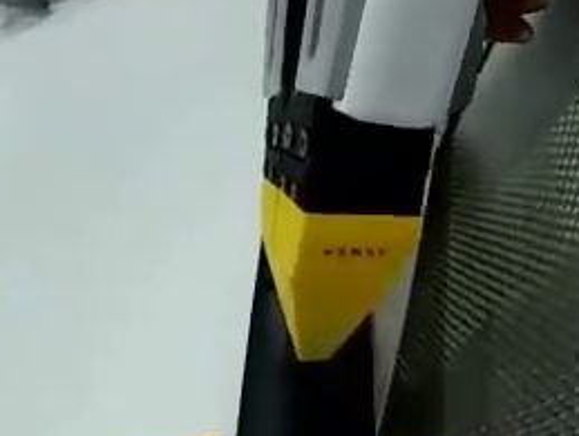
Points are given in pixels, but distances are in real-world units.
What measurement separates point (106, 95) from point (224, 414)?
236 mm

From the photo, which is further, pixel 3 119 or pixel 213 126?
pixel 3 119

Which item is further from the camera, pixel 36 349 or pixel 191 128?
pixel 191 128

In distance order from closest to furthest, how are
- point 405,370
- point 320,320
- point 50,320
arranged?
point 320,320 → point 405,370 → point 50,320

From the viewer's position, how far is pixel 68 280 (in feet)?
0.597

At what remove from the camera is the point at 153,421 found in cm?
13.8

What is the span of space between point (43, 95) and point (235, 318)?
25.1 centimetres

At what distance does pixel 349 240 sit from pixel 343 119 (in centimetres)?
2.6

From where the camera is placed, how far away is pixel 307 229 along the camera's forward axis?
0.095 meters

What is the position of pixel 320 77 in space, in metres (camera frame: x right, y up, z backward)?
(0.006, 0.026, -0.083)

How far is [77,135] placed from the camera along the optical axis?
0.261 m

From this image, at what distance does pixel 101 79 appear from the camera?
313mm

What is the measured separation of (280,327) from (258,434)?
0.029 m

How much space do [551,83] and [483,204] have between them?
5.3cm

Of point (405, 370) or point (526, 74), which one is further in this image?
point (526, 74)

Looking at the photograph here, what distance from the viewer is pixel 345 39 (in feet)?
0.250

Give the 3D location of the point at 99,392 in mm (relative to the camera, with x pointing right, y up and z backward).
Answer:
(-66, -60, -146)

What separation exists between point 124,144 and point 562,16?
0.224 metres

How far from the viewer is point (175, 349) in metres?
0.157

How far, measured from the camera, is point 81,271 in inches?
7.31

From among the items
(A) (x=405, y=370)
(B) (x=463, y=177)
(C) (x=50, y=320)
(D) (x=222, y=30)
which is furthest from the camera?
(D) (x=222, y=30)

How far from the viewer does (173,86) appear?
0.292 metres

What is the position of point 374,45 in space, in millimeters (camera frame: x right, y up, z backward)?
(14, 29, -75)
